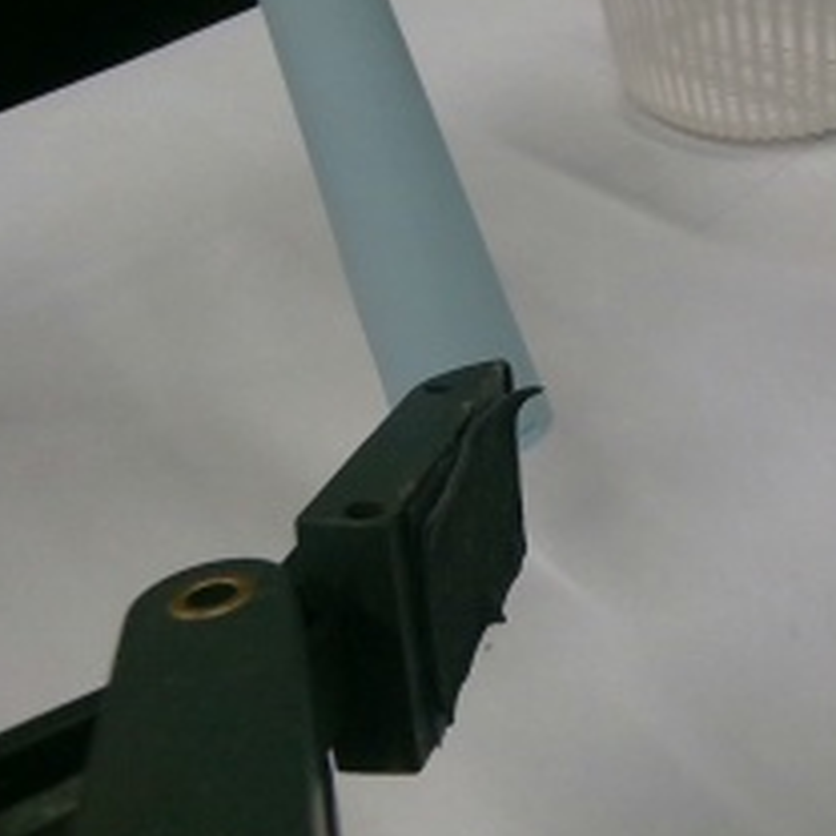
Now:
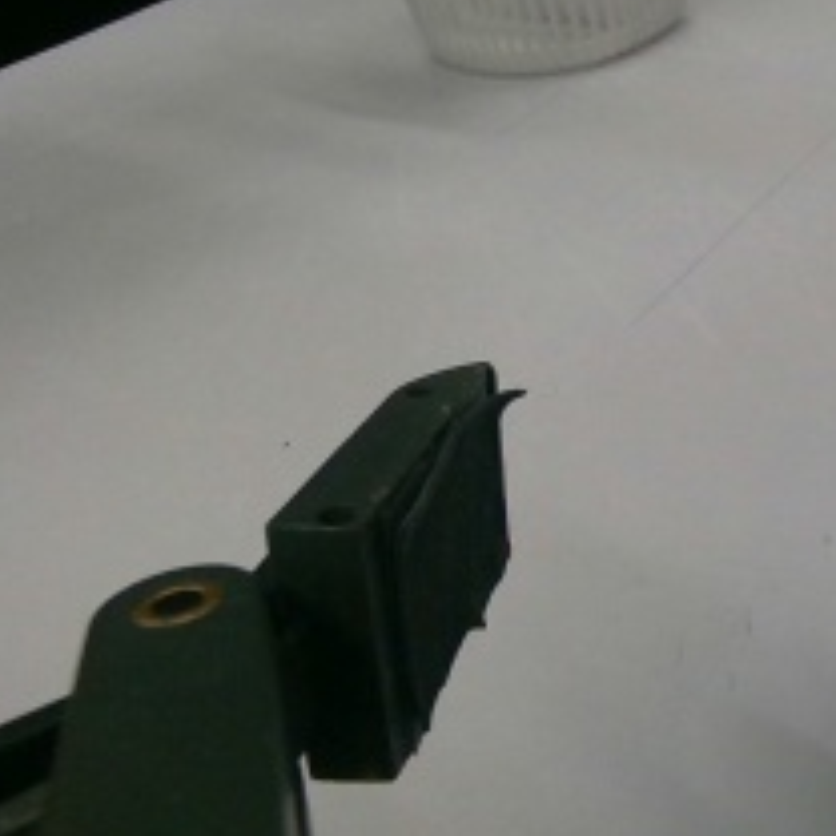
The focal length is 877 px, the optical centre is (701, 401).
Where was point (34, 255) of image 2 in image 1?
[206, 301]
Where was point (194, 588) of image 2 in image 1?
on the gripper
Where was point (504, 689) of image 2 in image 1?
out of view
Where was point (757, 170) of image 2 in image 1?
out of view
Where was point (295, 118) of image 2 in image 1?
[476, 157]
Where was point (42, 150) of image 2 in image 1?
[216, 156]
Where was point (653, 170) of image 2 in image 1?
out of view
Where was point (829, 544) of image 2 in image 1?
out of view
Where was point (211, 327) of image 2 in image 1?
hidden
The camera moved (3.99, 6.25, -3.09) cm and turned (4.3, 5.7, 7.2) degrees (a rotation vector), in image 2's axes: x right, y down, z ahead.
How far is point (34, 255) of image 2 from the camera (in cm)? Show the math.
Same point in image 1: (206, 301)
Lens distortion: too large to triangulate
Depth ≈ 30.8 cm
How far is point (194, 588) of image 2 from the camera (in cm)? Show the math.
Same point in image 1: it moves with the camera, so can't triangulate
Depth ≈ 6.6 cm
